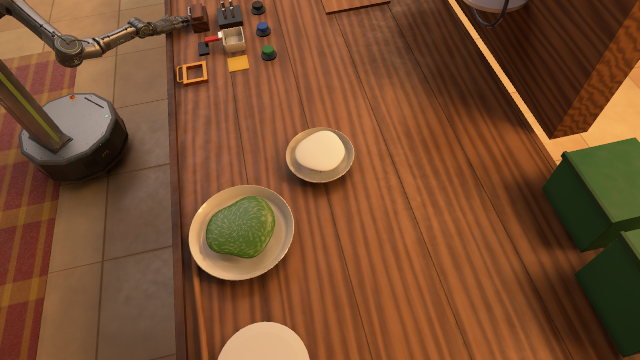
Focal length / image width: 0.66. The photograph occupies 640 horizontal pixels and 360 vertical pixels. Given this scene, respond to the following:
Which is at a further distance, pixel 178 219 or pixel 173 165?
pixel 173 165

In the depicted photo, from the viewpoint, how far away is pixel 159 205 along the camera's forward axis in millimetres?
2600

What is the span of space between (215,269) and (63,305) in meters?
1.395

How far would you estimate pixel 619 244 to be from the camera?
3.768 feet

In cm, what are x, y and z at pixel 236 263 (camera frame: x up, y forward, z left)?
(-28.1, 143.6, 28.1)

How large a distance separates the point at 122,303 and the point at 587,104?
7.650 feet

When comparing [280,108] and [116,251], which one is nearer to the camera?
[280,108]

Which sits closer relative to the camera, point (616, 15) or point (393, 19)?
point (616, 15)

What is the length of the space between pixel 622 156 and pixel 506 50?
697 mm

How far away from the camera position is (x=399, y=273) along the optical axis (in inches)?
55.24

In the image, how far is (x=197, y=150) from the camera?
1732 mm

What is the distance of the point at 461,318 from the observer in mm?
1314

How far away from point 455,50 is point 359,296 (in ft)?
4.120

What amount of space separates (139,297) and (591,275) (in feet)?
6.799

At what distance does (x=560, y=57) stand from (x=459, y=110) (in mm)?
406

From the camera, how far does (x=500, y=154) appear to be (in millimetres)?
1645

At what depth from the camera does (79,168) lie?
2.581 meters

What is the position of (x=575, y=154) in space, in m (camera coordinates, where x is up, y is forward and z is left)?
(0.081, 1.362, -0.815)

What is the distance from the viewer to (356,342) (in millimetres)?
1291

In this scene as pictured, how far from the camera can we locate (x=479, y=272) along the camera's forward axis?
1.391 meters

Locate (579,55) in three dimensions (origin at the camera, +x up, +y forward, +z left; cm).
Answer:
(41.4, 141.9, -86.2)

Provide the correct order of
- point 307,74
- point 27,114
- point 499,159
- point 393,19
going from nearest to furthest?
point 499,159
point 307,74
point 393,19
point 27,114

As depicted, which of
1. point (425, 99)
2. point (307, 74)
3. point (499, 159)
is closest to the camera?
point (499, 159)
